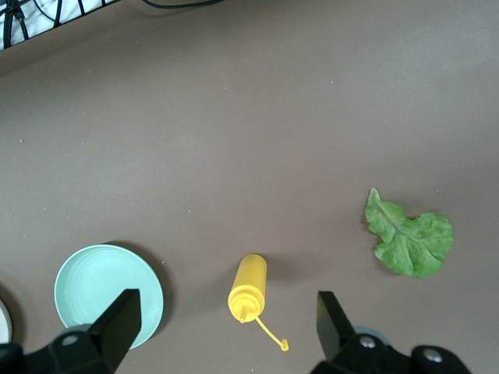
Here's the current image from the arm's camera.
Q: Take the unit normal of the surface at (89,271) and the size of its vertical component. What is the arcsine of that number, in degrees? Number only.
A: 82
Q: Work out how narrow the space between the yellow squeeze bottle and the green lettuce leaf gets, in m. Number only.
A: 0.170
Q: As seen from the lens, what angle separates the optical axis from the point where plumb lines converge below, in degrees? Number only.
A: 8
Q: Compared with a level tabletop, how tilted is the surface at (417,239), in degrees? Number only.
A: 8
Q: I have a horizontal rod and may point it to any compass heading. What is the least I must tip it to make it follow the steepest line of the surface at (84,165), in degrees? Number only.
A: 0
